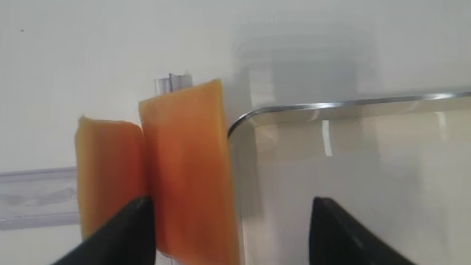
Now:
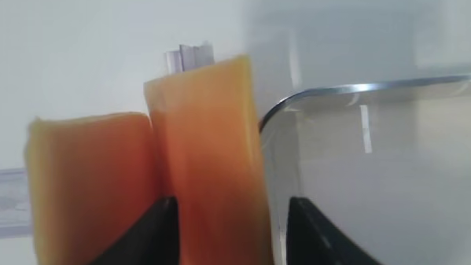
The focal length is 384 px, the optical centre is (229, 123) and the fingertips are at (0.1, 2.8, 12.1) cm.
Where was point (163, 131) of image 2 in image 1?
[154, 139]
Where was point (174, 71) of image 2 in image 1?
[162, 93]
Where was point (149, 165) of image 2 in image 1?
[141, 165]
